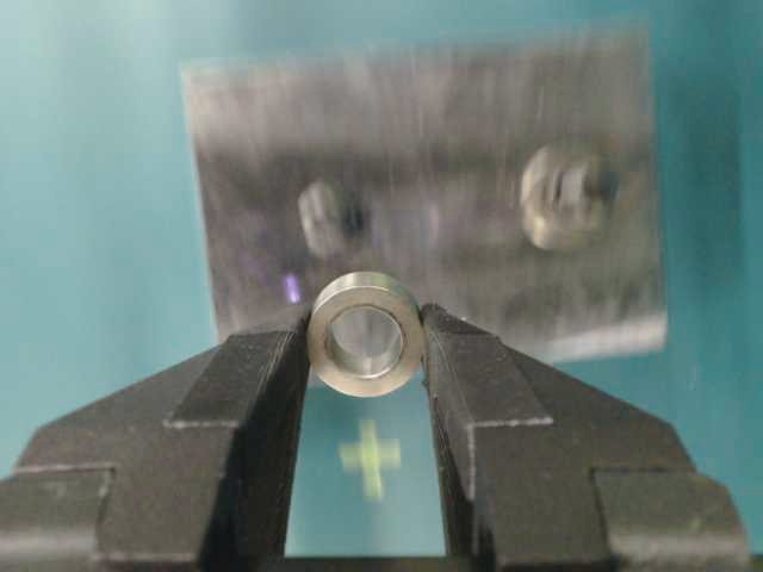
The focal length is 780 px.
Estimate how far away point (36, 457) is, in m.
0.08
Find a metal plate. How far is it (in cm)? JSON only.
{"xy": [453, 131], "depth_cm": 25.0}
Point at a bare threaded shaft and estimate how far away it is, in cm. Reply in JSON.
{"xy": [329, 218], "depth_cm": 19.7}
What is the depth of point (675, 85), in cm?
27.3
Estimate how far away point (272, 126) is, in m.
0.25
